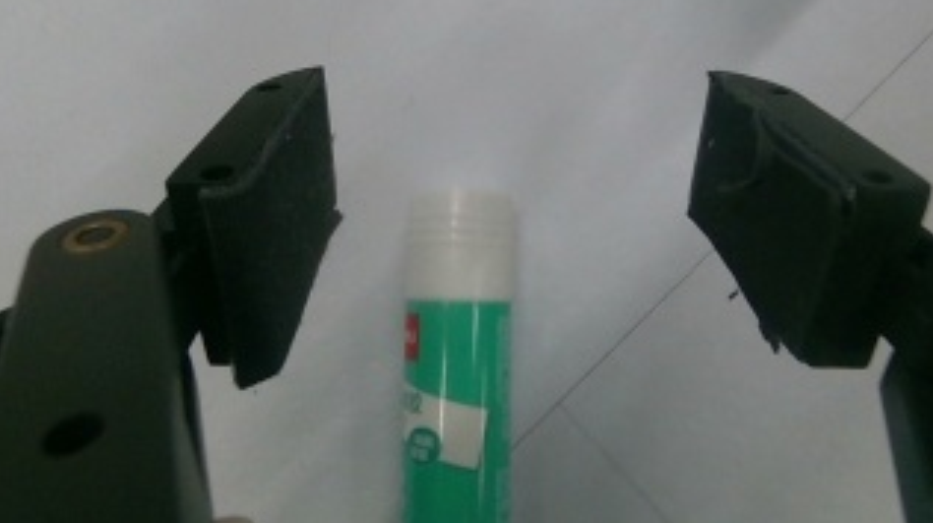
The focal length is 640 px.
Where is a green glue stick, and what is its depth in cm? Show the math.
Pixel: (462, 231)
Edge pixels: (406, 359), (510, 362)
Size in the image = sqrt((510 - 406)**2 + (362 - 359)**2) = 104 px
Physical size ~ 2.3 cm
Depth = focal length * physical size / size in the image = 640 * 2.3 / 104 = 14.2 cm
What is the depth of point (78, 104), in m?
0.178
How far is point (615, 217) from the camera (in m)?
0.167
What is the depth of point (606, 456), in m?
0.156
